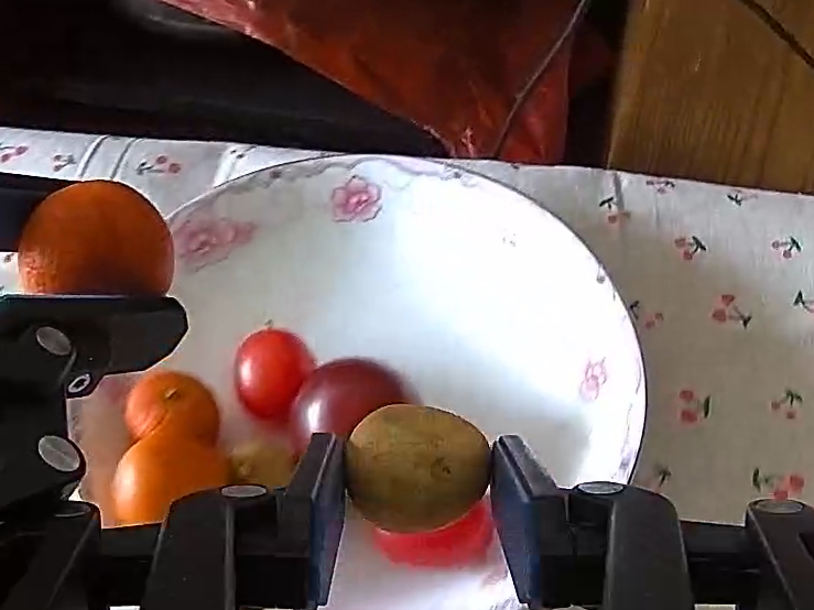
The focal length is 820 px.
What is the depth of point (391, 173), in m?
0.291
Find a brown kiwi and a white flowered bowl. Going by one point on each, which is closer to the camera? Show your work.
Brown kiwi: at (413, 461), depth ≈ 13.6 cm
White flowered bowl: at (425, 268), depth ≈ 28.6 cm
Compare the depths: 13.6 < 28.6
Closer to the camera: brown kiwi
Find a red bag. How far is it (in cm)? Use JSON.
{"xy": [425, 19], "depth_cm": 39.7}
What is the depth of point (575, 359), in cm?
25.2
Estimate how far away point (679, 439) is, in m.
0.253
